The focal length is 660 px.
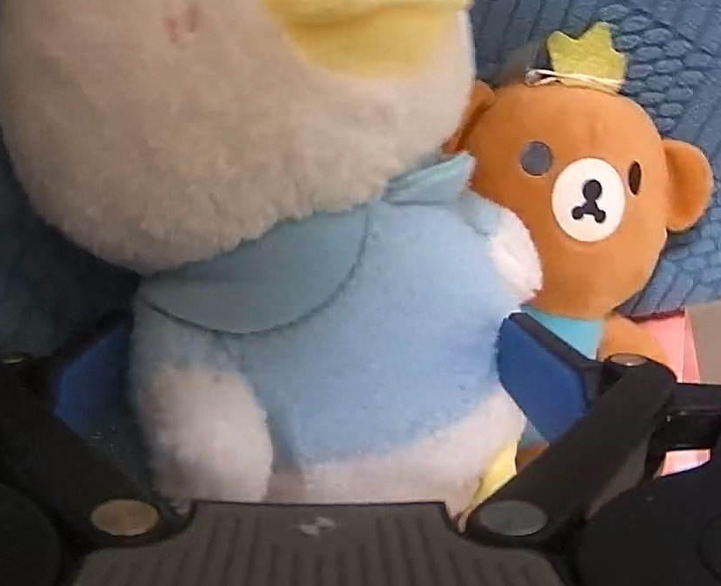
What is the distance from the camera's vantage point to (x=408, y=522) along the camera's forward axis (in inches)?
2.61

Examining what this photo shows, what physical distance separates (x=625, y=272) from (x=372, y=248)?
7.93 inches

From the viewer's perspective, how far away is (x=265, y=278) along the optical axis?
0.139 m

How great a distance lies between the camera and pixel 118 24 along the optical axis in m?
0.115

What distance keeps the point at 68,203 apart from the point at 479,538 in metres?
0.113

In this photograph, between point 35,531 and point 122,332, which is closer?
point 35,531

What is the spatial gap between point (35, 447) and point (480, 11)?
0.919ft

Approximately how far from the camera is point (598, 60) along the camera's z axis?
0.284 m

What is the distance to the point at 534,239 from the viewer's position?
0.930 feet

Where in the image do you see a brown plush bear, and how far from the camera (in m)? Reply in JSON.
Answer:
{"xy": [585, 215], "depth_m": 0.282}

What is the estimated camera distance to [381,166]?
0.447 ft

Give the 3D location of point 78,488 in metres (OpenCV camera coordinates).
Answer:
(-0.032, 0.024, 0.069)

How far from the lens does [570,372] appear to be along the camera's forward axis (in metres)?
0.113

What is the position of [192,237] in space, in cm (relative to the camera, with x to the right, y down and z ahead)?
(-3.5, -1.1, 13.5)

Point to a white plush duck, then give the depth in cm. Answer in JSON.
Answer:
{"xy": [234, 75], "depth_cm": 12.0}

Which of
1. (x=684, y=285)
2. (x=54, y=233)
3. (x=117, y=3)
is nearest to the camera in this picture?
(x=117, y=3)

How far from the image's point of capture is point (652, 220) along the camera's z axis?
300mm

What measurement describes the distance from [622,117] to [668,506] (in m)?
0.259

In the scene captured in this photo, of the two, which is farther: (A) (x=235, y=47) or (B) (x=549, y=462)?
(A) (x=235, y=47)
